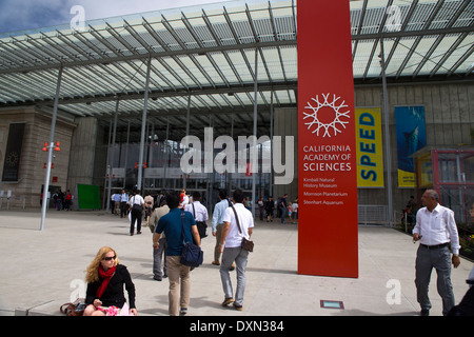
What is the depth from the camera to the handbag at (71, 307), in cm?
290.2
